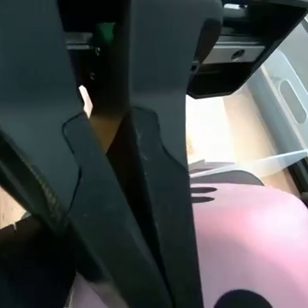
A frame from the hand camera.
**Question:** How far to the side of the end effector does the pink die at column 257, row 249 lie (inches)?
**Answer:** right by 0.7

